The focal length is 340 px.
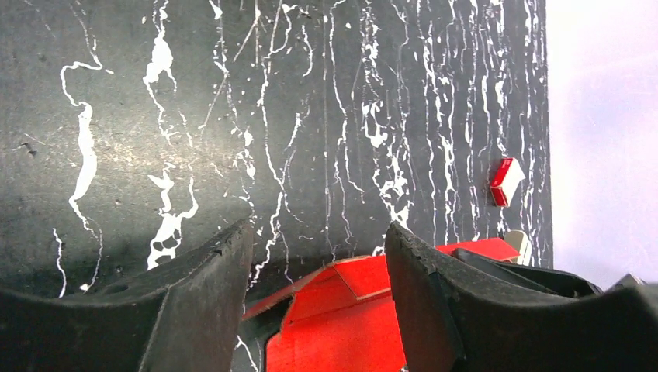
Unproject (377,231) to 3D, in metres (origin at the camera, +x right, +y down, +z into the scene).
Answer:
(0.050, 0.039, 0.310)

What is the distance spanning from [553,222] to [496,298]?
0.738 meters

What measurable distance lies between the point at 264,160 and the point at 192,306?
160 mm

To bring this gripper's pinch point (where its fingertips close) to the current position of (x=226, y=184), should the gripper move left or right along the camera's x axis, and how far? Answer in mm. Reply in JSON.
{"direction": "left", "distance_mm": 60}

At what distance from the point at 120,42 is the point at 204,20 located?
0.053 meters

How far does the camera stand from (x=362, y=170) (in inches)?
11.79

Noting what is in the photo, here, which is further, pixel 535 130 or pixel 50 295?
pixel 535 130

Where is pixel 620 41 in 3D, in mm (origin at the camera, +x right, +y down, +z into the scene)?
(545, -271, 608)

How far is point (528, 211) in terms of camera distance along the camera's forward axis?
0.569 meters

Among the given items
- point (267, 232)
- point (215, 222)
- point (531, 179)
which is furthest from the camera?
point (531, 179)

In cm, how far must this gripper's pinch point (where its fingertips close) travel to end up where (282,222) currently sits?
9.7

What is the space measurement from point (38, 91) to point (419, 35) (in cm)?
34.1

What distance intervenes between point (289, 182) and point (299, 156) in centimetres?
2.2

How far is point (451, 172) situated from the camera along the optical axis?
1.321 ft

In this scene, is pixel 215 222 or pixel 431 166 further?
pixel 431 166

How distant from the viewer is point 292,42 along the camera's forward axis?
25.3cm

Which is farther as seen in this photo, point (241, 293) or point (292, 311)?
point (292, 311)

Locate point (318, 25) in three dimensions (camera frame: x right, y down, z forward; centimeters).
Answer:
(-0.4, -13.3, 27.0)

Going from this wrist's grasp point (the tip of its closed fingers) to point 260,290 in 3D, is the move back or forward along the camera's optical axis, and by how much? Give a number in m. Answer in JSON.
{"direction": "forward", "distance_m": 0.080}

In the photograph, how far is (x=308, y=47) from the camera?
262 millimetres

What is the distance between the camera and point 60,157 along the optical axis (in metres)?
0.160

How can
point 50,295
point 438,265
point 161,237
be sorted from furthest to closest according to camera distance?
point 161,237 > point 50,295 > point 438,265

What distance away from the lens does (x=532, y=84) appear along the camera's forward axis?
599 mm

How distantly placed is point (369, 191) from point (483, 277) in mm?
220

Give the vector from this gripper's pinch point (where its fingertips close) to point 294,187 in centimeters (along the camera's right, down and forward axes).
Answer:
(-1.9, -1.9, 10.1)

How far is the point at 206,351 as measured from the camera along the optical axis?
0.091m

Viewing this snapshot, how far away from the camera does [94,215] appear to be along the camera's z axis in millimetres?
168
